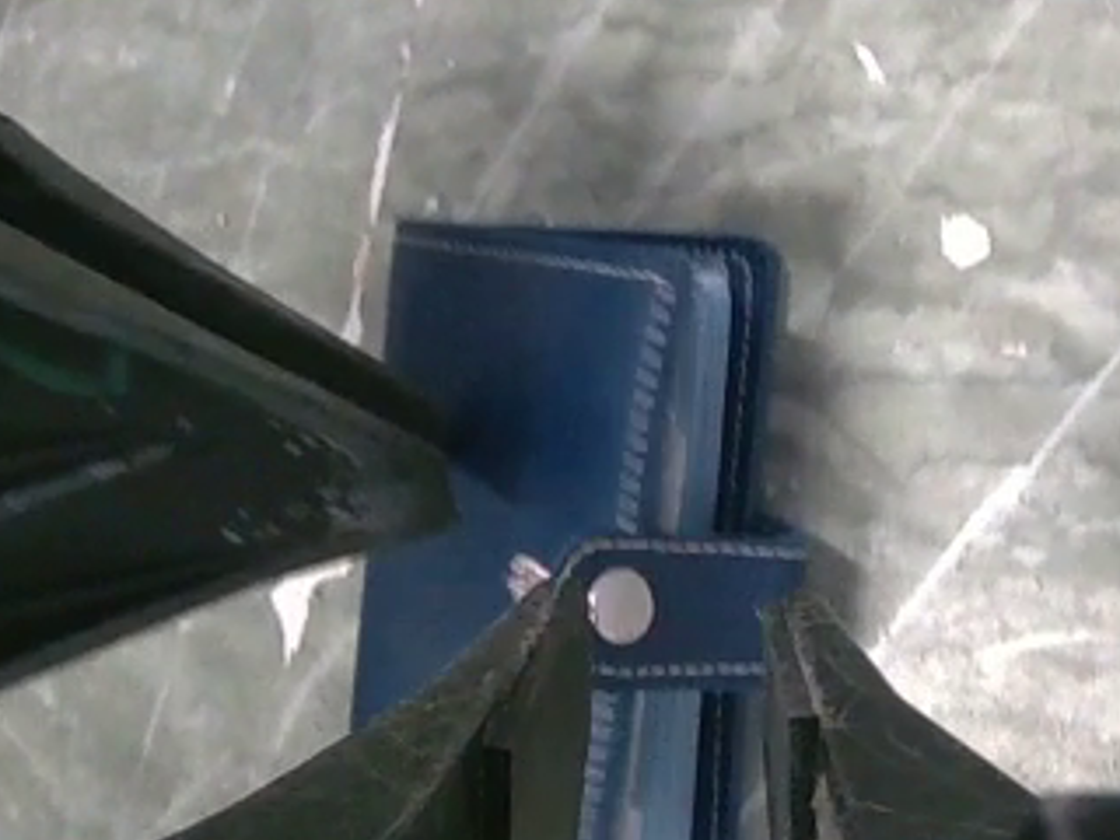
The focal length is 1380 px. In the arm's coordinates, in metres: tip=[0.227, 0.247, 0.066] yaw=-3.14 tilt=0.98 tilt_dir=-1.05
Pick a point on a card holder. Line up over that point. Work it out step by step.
Card holder: at (589, 362)
Where the gripper would land: (947, 537)
Offset right in the image ≈ -0.042 m
Offset up in the image ≈ 0.024 m
Image right, in the arm's axes = (cos(yaw), sin(yaw)) = (cos(-3.14), sin(-3.14)) = (-1.000, -0.002)
Image up, in the arm's axes = (-sin(yaw), cos(yaw)) = (0.002, -1.000)
Move = offset right · image right + offset up · image up = -0.042 · (-1.000, -0.002) + 0.024 · (0.002, -1.000) = (0.042, -0.024) m
Goal = tip + move = (0.227, 0.247) + (0.042, -0.024) = (0.269, 0.223) m
Distance to move = √(0.042² + (-0.024)²) = 0.048 m
Lined up before moving (within 0.02 m)? 0.048 ≥ 0.02, so no
